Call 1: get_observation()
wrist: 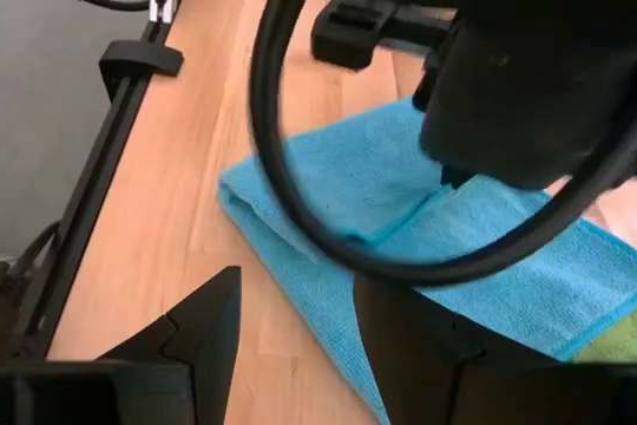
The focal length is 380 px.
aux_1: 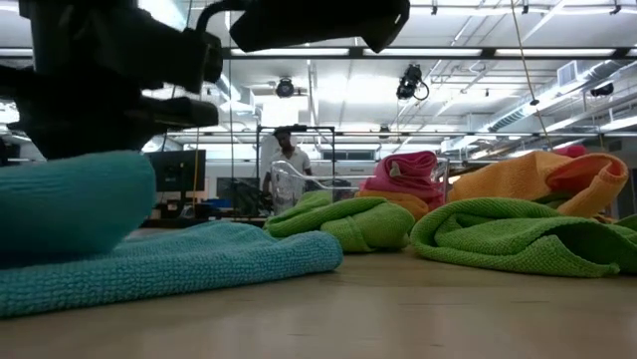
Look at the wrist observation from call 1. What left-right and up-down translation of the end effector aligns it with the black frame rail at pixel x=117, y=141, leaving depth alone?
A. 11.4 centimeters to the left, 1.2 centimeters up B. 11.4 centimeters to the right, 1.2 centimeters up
A.
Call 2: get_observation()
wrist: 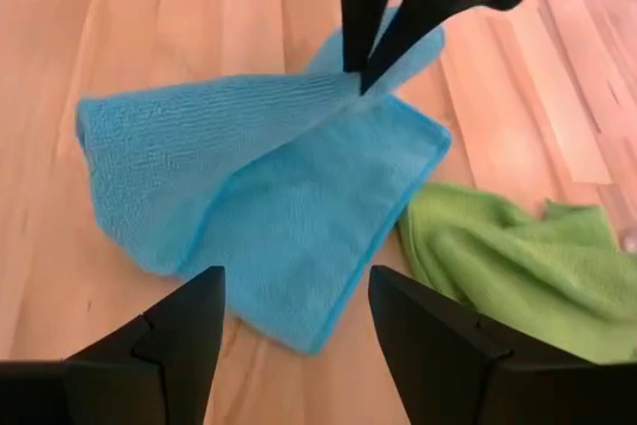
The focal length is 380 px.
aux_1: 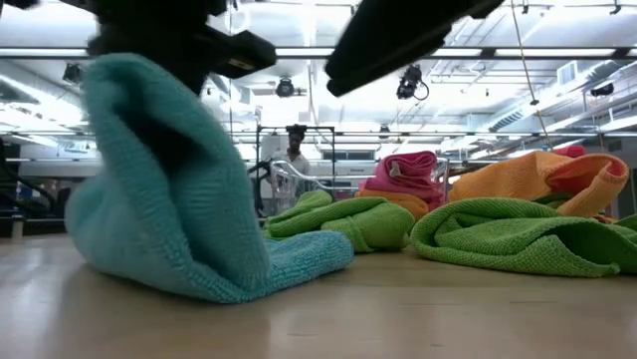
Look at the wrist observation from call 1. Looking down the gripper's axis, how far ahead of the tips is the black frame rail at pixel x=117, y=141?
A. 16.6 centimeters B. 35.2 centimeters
A.
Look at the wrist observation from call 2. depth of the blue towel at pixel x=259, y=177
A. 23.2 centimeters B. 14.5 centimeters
A.
